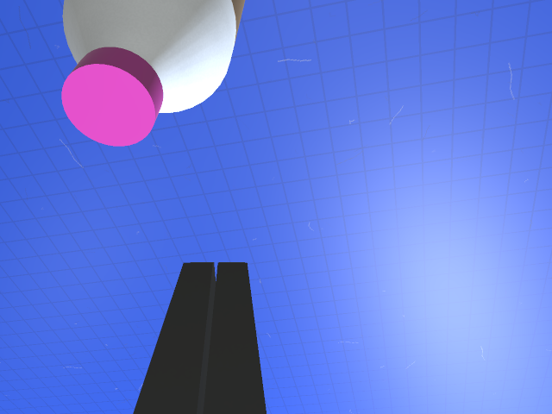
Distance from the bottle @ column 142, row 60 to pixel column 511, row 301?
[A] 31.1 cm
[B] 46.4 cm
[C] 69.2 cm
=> [B] 46.4 cm
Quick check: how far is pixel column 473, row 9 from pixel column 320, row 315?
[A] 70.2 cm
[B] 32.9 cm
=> [B] 32.9 cm
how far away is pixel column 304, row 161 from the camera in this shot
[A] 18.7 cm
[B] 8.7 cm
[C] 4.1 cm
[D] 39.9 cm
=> [D] 39.9 cm
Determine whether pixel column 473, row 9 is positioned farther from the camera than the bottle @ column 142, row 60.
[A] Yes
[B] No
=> [A] Yes
